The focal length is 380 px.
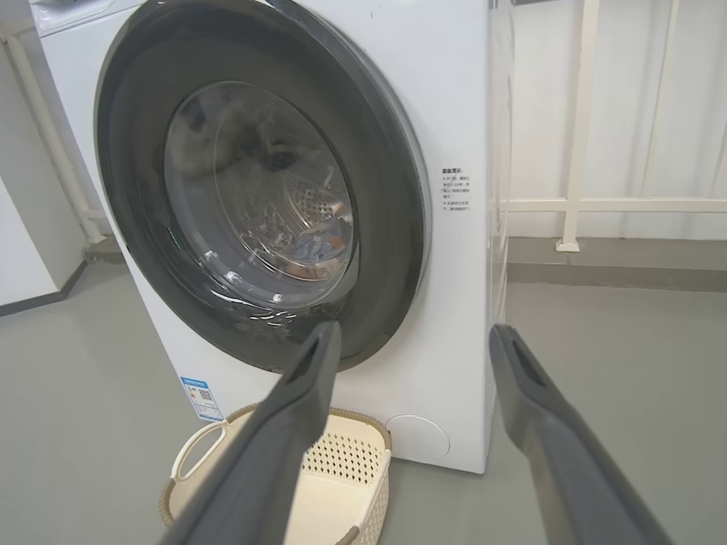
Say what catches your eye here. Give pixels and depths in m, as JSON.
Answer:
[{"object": "low grey kerb", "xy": [681, 266], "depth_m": 0.937}, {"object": "white railing", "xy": [681, 205], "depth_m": 0.982}]

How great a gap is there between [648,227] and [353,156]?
1.13 metres

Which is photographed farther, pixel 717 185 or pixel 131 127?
pixel 717 185

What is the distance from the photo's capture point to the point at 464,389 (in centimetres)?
49.0

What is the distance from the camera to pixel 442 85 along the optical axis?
1.154ft

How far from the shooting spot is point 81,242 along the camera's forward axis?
68.17 inches

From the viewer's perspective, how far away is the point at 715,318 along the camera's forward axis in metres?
0.82

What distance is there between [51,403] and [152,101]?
2.714ft

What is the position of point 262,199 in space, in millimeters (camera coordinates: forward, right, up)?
(555, -142, 103)

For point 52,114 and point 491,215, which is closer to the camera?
point 491,215

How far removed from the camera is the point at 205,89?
44.2 centimetres

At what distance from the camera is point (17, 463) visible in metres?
0.76

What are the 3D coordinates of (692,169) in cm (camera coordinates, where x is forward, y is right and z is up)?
(94.9, 91.5, 28.8)

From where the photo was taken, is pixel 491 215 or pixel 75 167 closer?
pixel 491 215

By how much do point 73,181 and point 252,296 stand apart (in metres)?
1.57

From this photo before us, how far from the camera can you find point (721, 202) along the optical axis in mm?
940

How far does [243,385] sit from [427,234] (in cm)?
44.5

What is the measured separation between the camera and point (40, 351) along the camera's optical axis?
116.6cm
